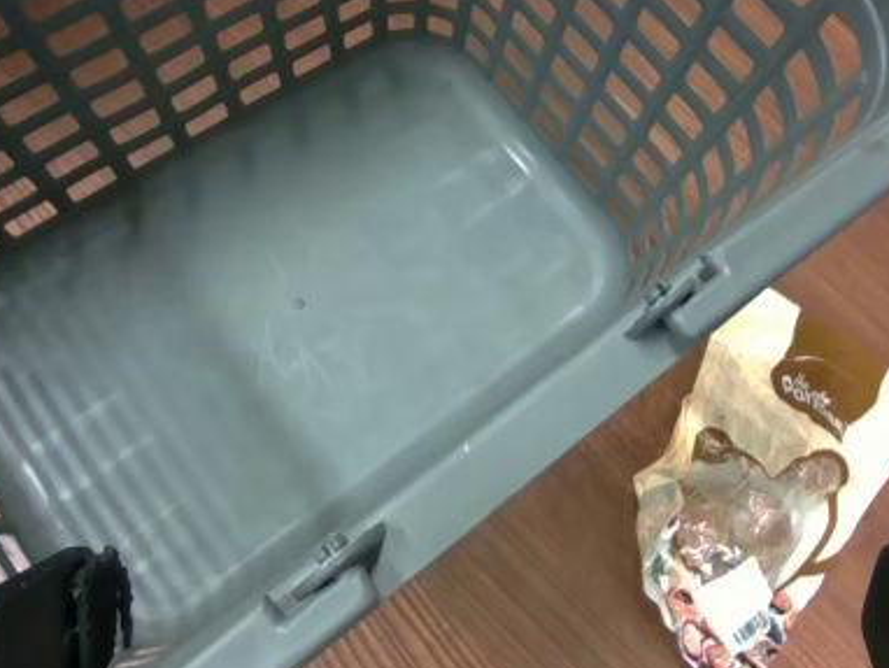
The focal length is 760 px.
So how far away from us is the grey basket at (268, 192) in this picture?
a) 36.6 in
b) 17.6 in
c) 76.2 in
b

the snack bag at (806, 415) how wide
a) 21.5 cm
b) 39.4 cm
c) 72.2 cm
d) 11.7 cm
d

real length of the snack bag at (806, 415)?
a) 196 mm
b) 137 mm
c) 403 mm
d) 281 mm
a

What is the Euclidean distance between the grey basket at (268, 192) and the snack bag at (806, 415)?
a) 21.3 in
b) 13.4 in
b

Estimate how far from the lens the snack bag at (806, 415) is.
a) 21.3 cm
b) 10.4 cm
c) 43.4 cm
c

